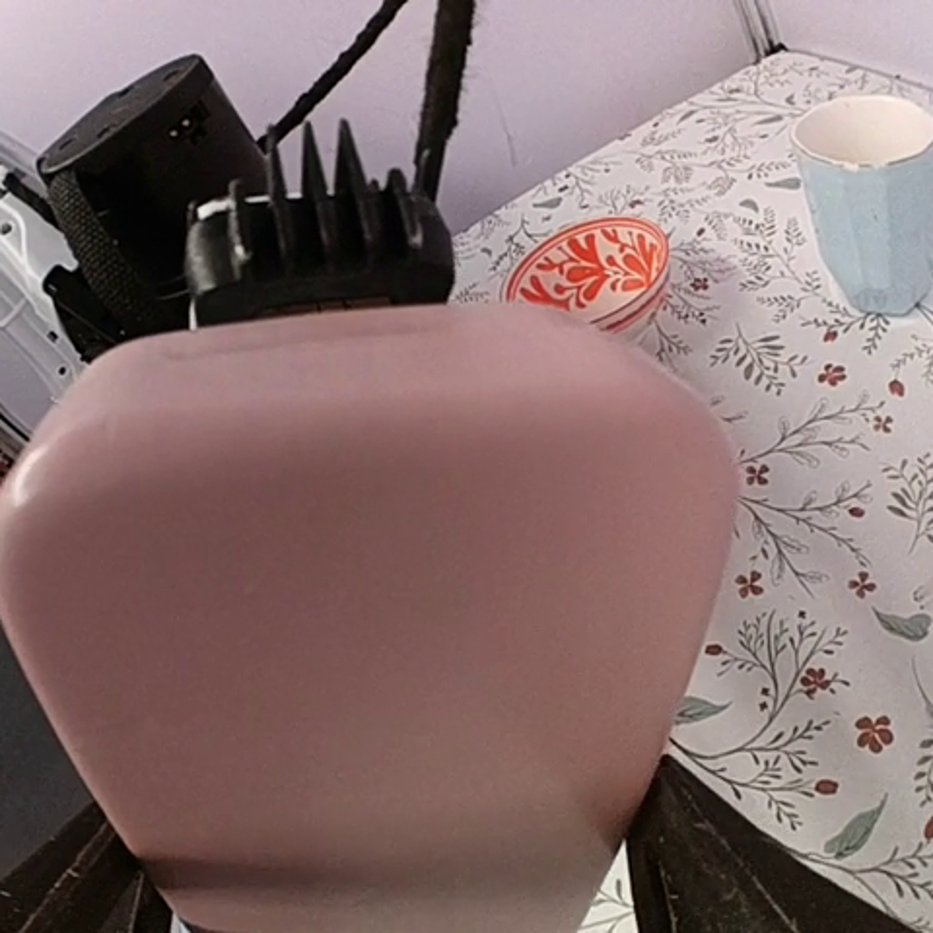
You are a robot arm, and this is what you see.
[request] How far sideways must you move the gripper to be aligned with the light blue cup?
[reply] Approximately 234 millimetres right.
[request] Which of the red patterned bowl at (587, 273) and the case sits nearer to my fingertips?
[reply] I'd say the case.
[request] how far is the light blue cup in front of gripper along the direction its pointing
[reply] Looks like 214 millimetres.
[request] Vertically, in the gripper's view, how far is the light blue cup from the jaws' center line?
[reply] Jog 97 millimetres up.
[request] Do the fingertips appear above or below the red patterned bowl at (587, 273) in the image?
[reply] In the image, the fingertips are below the red patterned bowl at (587, 273).
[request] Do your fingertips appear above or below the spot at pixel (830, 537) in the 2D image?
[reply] The fingertips appear below the spot at pixel (830, 537) in the 2D image.
